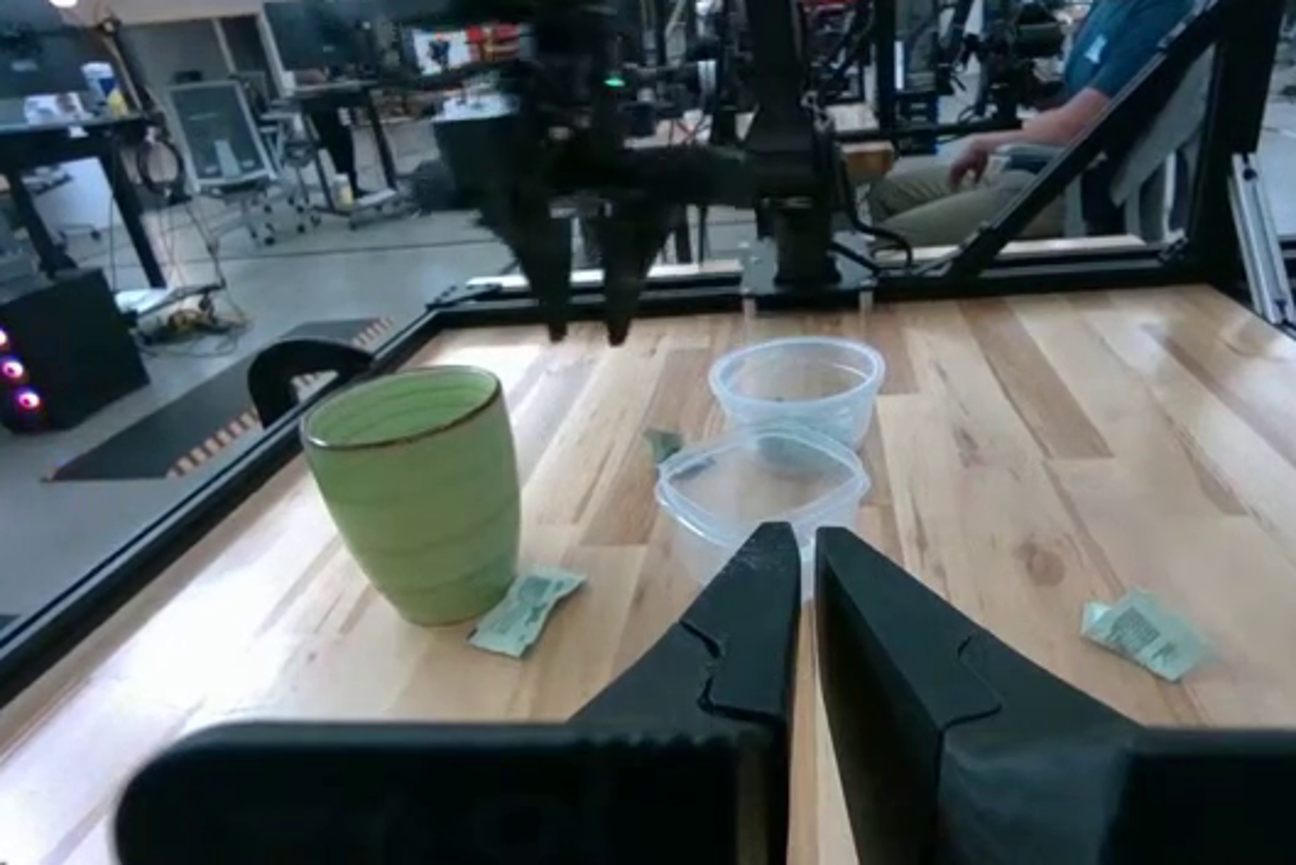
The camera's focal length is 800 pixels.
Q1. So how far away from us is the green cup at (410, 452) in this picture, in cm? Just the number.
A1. 34

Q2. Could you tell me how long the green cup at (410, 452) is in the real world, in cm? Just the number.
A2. 13

